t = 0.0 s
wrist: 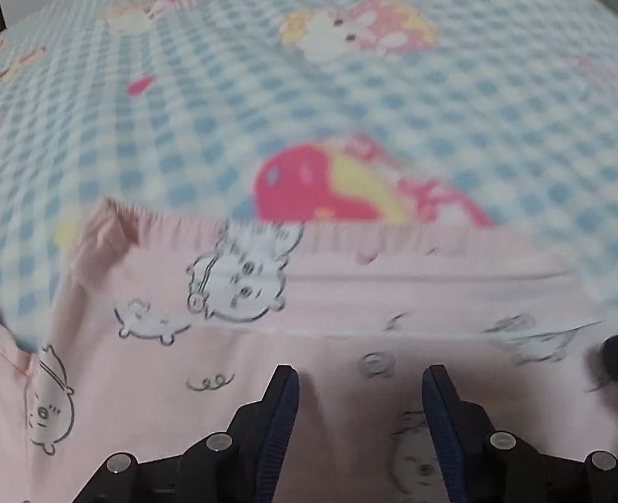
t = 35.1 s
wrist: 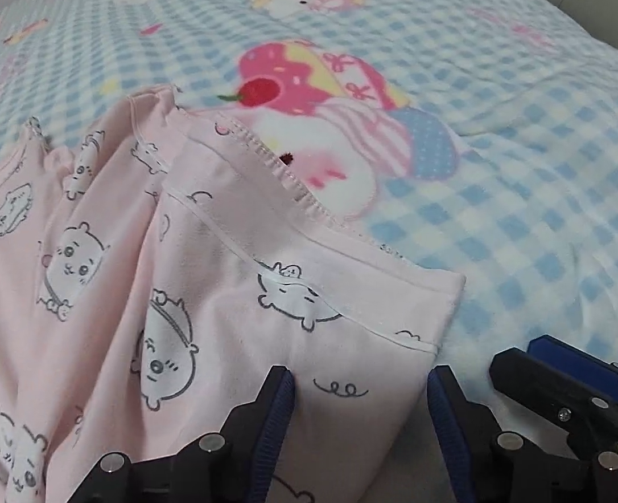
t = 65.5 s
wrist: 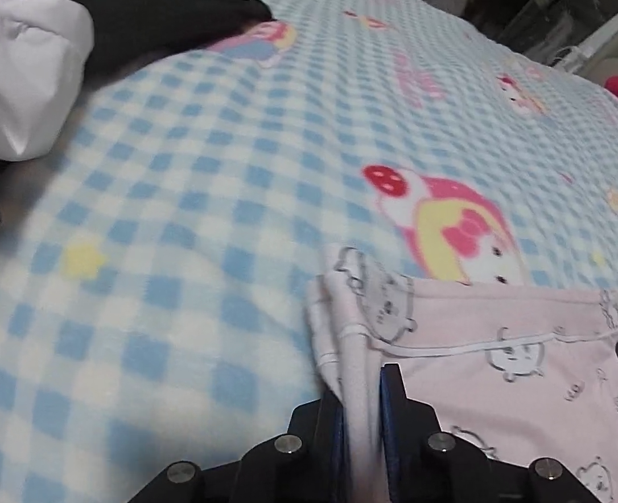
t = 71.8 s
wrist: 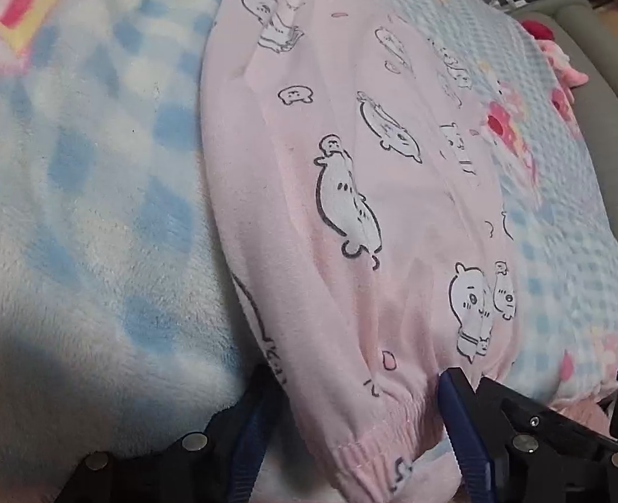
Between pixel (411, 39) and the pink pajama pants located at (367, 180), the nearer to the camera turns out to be the pink pajama pants located at (367, 180).
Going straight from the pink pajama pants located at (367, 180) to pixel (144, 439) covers 0.107 meters.
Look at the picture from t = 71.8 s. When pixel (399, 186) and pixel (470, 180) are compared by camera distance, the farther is pixel (470, 180).
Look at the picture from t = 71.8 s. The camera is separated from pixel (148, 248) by 0.072 meters.
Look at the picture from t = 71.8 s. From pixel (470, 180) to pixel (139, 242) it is 0.206 meters.
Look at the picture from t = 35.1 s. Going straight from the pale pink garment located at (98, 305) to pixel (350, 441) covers 0.115 meters.
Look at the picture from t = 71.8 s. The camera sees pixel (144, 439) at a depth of 0.069 meters.
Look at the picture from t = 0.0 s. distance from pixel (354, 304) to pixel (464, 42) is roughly 0.287 meters
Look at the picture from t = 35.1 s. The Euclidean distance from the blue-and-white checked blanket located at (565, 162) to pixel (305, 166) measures 0.188 meters.
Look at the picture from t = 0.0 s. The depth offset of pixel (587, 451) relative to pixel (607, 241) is -0.066 meters.
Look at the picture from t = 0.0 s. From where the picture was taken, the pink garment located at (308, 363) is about 0.127 meters away.
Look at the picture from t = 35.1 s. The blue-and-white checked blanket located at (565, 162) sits 0.201 meters from the camera.
